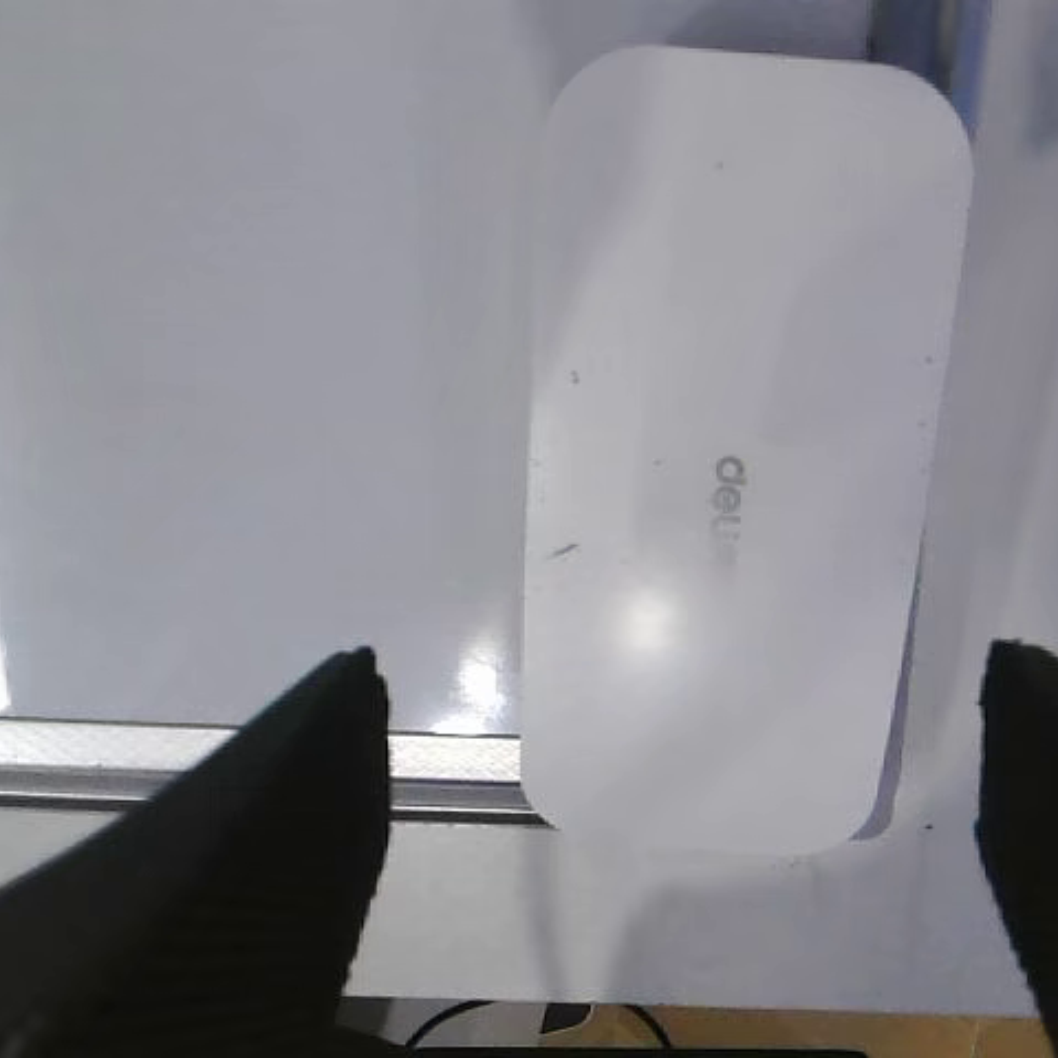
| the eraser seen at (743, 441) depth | 16.3 centimeters |
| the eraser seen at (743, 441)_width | 6.1 centimeters |
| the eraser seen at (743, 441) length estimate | 13.3 centimeters |
